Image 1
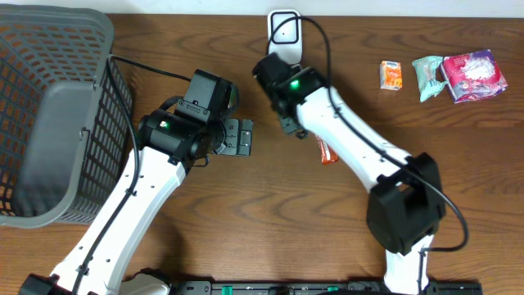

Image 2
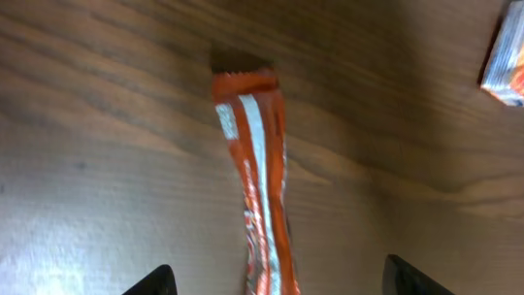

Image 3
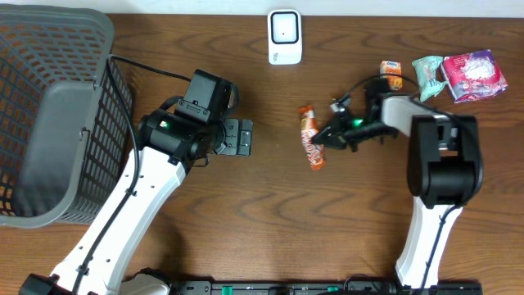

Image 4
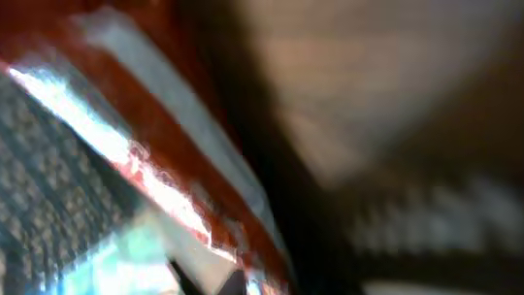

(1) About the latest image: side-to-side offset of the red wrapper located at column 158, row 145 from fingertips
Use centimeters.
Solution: 2.7 left
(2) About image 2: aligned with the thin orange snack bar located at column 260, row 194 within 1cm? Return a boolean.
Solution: false
